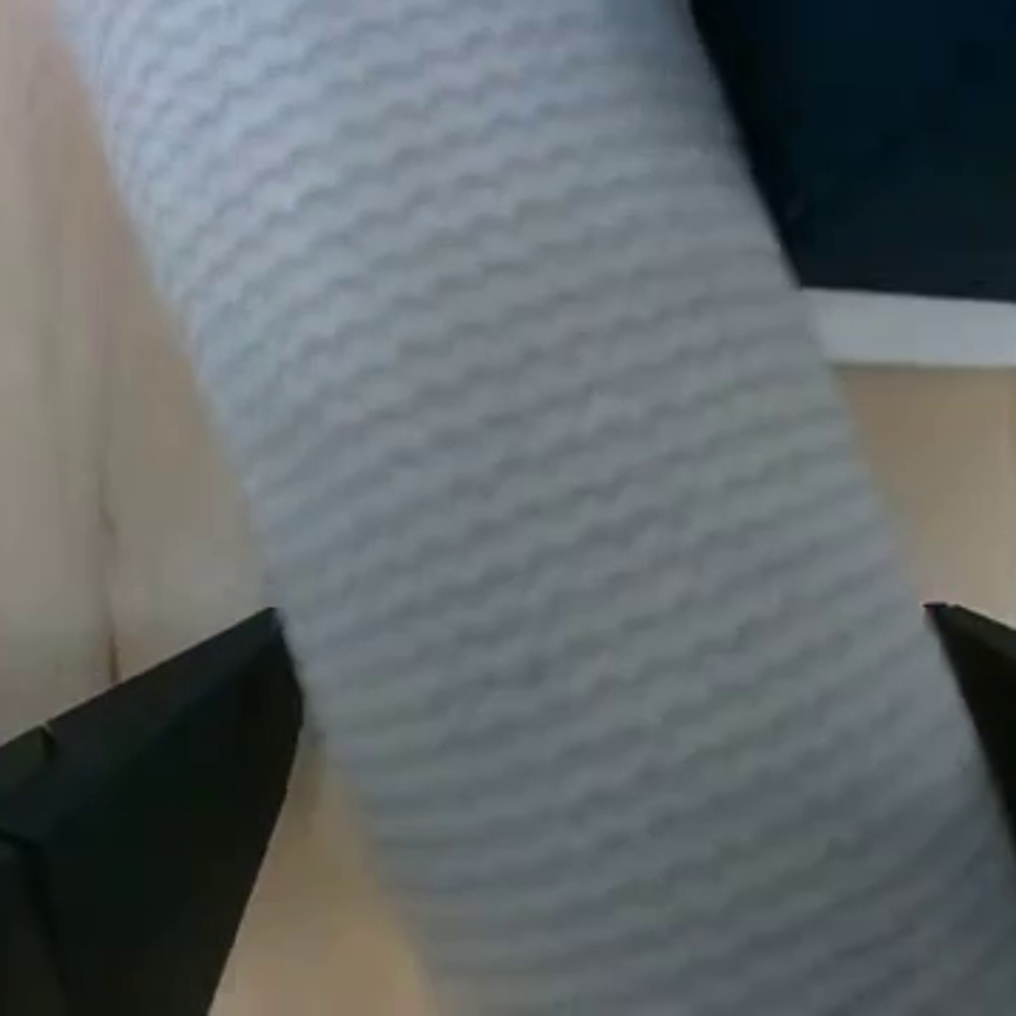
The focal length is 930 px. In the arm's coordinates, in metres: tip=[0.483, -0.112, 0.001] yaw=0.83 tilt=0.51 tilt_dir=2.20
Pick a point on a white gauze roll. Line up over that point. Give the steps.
White gauze roll: pixel (554, 506)
Where the gripper would land: (639, 660)
Error right in the picture ≈ -0.015 m
Error up in the picture ≈ 0.012 m
Picture right, in the arm's axes = (cos(yaw), sin(yaw)) = (cos(0.83), sin(0.83)) = (0.675, 0.738)
Picture up, in the arm's axes = (-sin(yaw), cos(yaw)) = (-0.738, 0.675)
Move = error right × picture right + error up × picture up = -0.015 × (0.675, 0.738) + 0.012 × (-0.738, 0.675) = (-0.019, -0.003) m
Target = tip + move = (0.483, -0.112) + (-0.019, -0.003) = (0.464, -0.115) m
Distance to move = √((-0.019)² + (-0.003)²) = 0.019 m
Lined up to begin with (within 0.02 m)? 0.019 < 0.02, so yes
